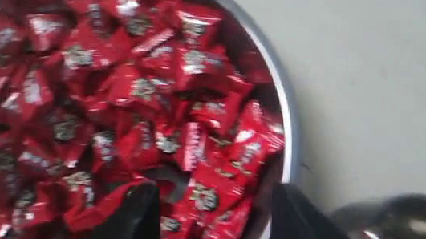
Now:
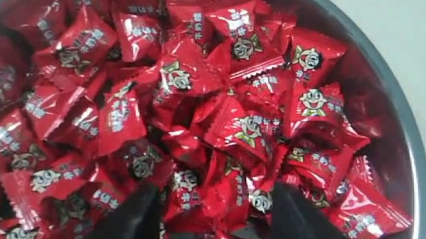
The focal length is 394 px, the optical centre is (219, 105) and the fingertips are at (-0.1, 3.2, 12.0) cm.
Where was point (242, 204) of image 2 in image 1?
[150, 149]
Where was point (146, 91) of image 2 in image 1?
[54, 71]
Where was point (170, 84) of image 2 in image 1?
[73, 62]
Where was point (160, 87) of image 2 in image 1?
[64, 66]
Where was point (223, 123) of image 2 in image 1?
[122, 86]
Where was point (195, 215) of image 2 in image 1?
[116, 164]
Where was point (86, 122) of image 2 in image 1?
[12, 103]
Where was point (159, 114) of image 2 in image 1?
[71, 88]
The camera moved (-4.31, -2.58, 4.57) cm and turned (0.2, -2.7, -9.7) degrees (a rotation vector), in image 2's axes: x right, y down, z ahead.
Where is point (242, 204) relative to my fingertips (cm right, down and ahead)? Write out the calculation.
Same point in image 1: (150, 149)
Lens distortion: small
Corrected for the turn = (150, 149) rotated by (-0.2, 2.7, 9.7) degrees = (162, 139)
Disparity in x = 162 - 242 = -80 px
Pixels from centre = 162 - 219 = -57 px
Depth = (focal length * move right - pixels from centre * move ahead) / disparity = (394 * (-4.31) - (-57) * 4.57) / (-80) = (-1698.14 - (-260.49)) / (-80) = -1437.65 / (-80) = 18.0 cm
Right of the camera = (x - centre x) * depth / focal length = (242 - 219) * 18.0 / 394 = 1.1 cm
Down from the camera = (y - centre y) * depth / focal length = (204 - 105) * 18.0 / 394 = 4.5 cm
Offset = (right, down, depth) - fingertips = (1.1, 4.5, 18.0) - (-0.1, 3.2, 12.0) = (1.2, 1.3, 6.0) cm
Between the fingers? no
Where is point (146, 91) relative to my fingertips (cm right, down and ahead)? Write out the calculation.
Same point in image 1: (54, 71)
Lens distortion: small
Corrected for the turn = (54, 71) rotated by (-0.2, 2.7, 9.7) degrees = (83, 48)
Disparity in x = 83 - 146 = -63 px
Pixels from centre = 83 - 219 = -136 px
Depth = (focal length * move right - pixels from centre * move ahead) / disparity = (394 * (-4.31) - (-136) * 4.57) / (-63) = (-1698.14 - (-621.52)) / (-63) = -1076.62 / (-63) = 17.1 cm
Right of the camera = (x - centre x) * depth / focal length = (146 - 219) * 17.1 / 394 = -3.2 cm
Down from the camera = (y - centre y) * depth / focal length = (91 - 105) * 17.1 / 394 = -0.6 cm
Offset = (right, down, depth) - fingertips = (-3.2, -0.6, 17.1) - (-0.1, 3.2, 12.0) = (-3.1, -3.8, 5.1) cm
Between the fingers? no
